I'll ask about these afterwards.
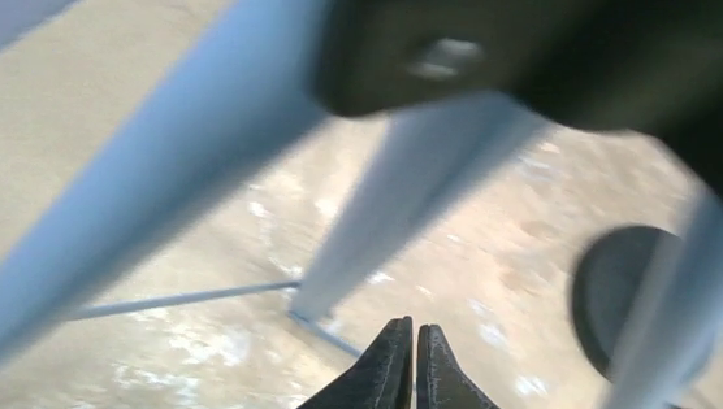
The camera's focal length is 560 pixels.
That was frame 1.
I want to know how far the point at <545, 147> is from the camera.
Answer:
36.5 cm
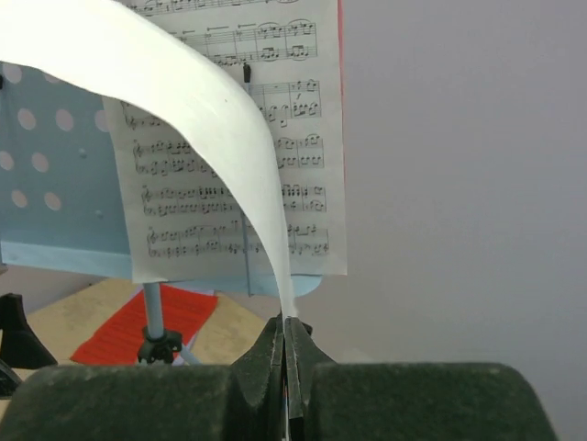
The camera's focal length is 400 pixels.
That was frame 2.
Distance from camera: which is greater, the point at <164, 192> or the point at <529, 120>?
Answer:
the point at <529, 120>
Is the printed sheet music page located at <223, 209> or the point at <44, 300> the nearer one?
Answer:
the printed sheet music page located at <223, 209>
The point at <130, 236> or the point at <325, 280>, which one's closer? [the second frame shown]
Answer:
the point at <130, 236>
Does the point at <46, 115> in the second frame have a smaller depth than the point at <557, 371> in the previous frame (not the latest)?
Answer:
nope
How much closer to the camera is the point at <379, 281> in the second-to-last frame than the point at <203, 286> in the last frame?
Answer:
7.1 cm
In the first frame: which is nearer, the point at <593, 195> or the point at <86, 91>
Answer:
the point at <86, 91>
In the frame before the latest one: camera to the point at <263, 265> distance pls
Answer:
30.1 cm
